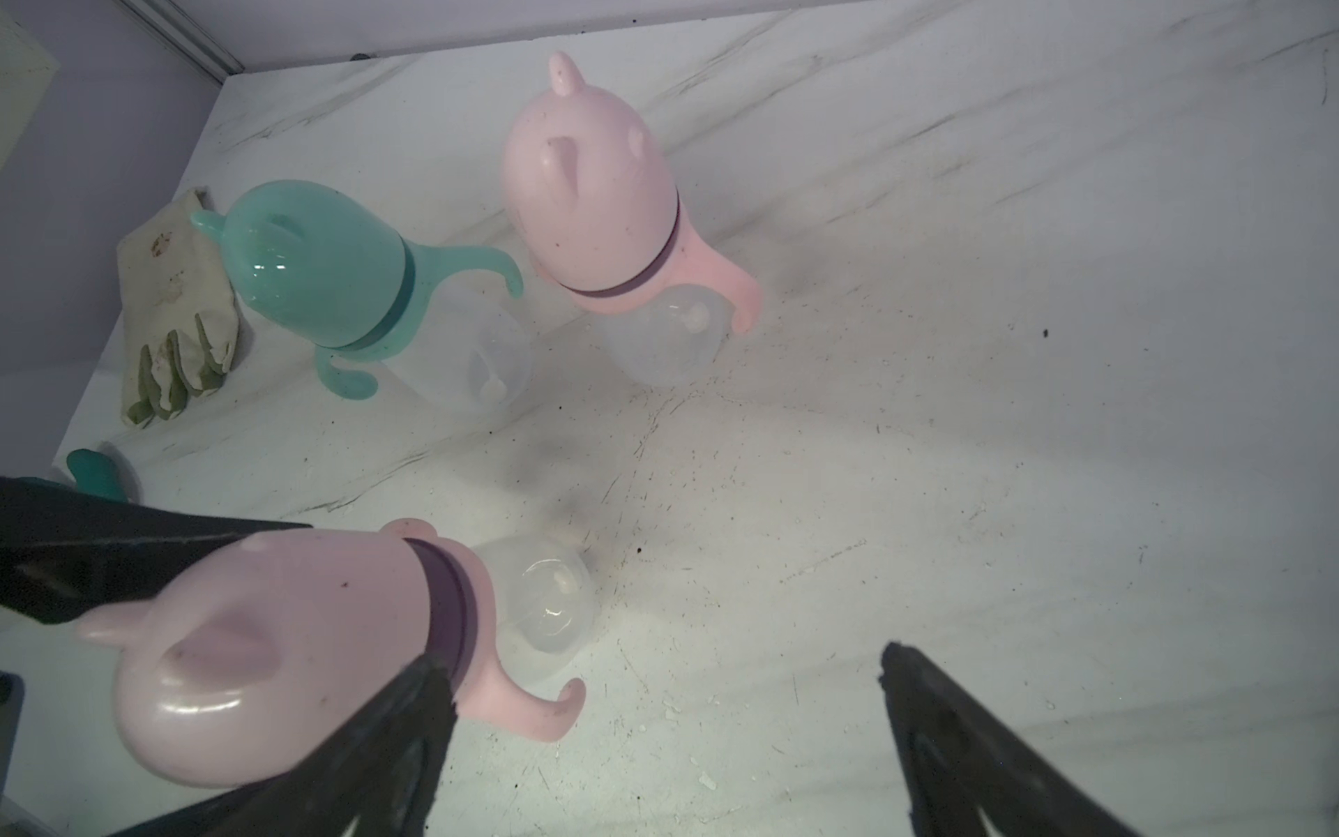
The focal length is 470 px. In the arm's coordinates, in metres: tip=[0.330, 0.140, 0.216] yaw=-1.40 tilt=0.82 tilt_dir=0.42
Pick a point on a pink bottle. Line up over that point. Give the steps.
Pink bottle: pixel (597, 213)
Going straight down, the gripper lands at: (747, 613)
Offset right in the picture ~ -0.033 m
Offset up in the picture ~ 0.134 m
Picture right, in the arm's axes = (cos(yaw), sin(yaw)) = (cos(-1.40), sin(-1.40)) = (0.170, -0.985)
Picture up, in the arm's axes = (-sin(yaw), cos(yaw)) = (0.985, 0.170)
Move = offset right * picture right + offset up * picture up = -0.033 * (0.170, -0.985) + 0.134 * (0.985, 0.170) = (0.126, 0.055) m
Target = tip + move = (0.330, 0.140) + (0.126, 0.055) = (0.456, 0.195) m
Length of the move = sqrt(0.126**2 + 0.055**2) = 0.137 m
Lined up before moving (within 0.02 m)? 0.137 >= 0.02, so no
